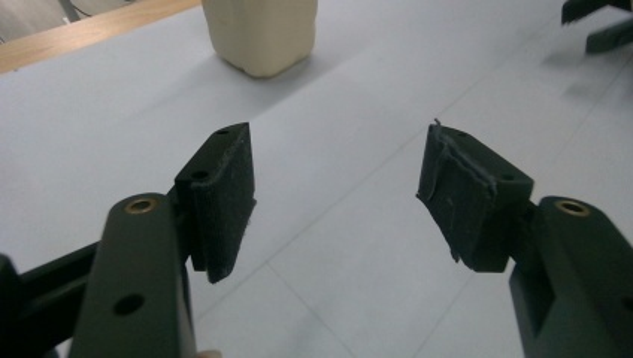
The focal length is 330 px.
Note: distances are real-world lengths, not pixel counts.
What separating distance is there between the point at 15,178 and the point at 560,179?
1.289 ft

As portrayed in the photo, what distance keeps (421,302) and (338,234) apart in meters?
0.062

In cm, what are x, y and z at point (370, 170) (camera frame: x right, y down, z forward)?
(4.0, -0.6, 24.0)

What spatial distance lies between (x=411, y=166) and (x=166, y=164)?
0.181 metres

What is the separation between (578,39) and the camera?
0.377 m

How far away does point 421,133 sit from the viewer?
267 millimetres

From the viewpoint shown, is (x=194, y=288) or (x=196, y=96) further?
(x=196, y=96)

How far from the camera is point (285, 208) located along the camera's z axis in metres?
0.217

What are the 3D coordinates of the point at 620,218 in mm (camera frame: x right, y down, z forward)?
(213, 28, 225)

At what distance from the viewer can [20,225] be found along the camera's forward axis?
0.200 m

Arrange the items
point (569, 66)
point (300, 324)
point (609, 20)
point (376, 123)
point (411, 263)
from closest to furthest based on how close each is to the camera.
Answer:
1. point (300, 324)
2. point (411, 263)
3. point (376, 123)
4. point (569, 66)
5. point (609, 20)

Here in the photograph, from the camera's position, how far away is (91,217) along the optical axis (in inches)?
8.12

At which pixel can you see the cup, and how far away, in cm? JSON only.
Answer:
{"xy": [262, 33], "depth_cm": 25.8}

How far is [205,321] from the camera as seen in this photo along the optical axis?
172mm

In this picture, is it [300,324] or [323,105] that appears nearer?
[300,324]

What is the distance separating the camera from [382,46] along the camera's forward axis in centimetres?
34.4

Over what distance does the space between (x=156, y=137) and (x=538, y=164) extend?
0.981ft

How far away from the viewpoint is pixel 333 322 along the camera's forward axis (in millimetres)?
175
